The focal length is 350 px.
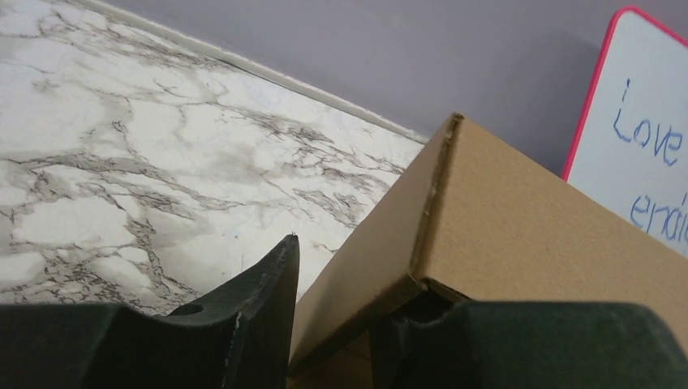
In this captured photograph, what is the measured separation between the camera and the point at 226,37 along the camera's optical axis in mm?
420

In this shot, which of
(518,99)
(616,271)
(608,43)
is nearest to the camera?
(616,271)

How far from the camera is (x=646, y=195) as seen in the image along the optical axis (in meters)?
0.412

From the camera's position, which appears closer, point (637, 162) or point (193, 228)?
point (193, 228)

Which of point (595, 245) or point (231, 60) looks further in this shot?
point (231, 60)

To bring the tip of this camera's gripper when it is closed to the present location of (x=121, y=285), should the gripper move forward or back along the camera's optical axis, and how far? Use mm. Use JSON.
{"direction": "forward", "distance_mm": 54}

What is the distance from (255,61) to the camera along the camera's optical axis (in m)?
0.440

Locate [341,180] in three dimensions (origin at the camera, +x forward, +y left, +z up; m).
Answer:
(0.358, 0.005, 0.018)

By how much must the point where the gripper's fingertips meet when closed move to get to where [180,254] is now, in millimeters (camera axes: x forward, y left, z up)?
(82, 103, -18)

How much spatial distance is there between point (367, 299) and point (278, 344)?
0.092 ft

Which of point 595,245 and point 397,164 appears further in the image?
point 397,164

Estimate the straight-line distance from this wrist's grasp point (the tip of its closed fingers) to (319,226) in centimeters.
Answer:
15.5

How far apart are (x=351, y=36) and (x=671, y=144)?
1.317ft

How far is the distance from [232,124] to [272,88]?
94 mm

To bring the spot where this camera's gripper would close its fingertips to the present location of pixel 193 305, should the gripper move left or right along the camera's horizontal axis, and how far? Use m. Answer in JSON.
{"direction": "left", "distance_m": 0.027}

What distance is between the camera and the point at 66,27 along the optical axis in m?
0.321

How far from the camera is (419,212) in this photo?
0.077 metres

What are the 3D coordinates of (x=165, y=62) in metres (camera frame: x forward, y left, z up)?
(0.352, 0.183, 0.137)

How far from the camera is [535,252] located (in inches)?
3.10

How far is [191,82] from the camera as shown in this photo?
0.351 meters

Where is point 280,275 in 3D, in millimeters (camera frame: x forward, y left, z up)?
(97, 19, -21)

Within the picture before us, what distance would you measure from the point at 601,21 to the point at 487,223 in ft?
1.575

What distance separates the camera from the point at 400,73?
1.498 ft

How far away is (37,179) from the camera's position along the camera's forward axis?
0.220 m

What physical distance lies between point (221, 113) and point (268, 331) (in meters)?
0.304

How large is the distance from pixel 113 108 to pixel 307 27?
0.760 feet

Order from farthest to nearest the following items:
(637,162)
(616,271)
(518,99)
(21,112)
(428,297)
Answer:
1. (518,99)
2. (637,162)
3. (21,112)
4. (616,271)
5. (428,297)
